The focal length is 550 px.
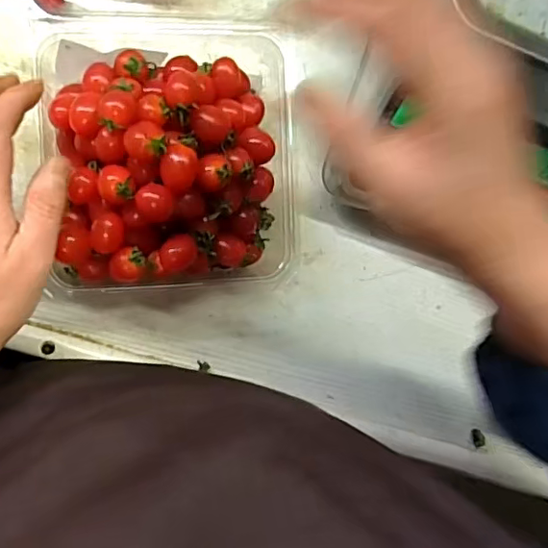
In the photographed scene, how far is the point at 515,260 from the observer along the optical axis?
10.10 inches

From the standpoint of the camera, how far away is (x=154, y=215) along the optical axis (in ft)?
1.104

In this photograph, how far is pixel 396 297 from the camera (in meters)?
0.448

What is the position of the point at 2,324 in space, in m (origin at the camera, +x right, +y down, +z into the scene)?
(-0.144, 0.026, 0.270)

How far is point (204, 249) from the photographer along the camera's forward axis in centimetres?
37.6

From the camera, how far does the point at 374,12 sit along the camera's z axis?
0.225 m

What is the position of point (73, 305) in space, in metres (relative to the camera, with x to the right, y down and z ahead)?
(-0.152, 0.023, 0.390)

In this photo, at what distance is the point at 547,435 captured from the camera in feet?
0.985

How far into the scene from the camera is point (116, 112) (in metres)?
0.326

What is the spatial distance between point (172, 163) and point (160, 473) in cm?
18.9

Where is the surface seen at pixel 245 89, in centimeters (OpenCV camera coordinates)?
(-2.4, -12.7, 38.0)

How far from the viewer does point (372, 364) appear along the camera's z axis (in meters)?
0.454

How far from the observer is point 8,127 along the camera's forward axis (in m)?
0.274
